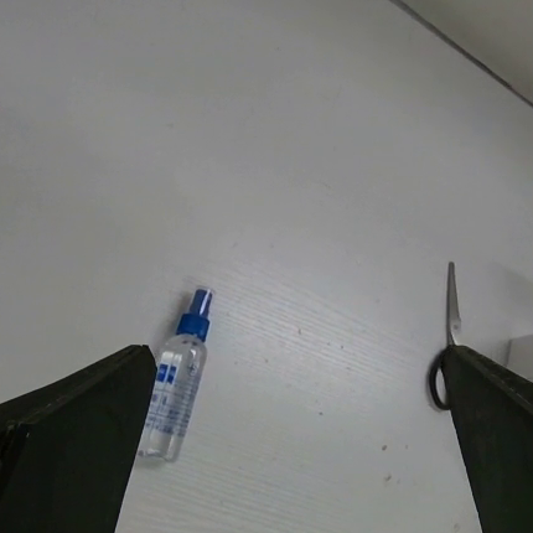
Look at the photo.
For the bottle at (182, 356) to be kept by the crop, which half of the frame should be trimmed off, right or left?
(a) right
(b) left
a
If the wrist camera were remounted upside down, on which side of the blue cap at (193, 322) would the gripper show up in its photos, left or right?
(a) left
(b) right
a
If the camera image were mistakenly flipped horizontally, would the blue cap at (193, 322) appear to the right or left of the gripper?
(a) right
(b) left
a
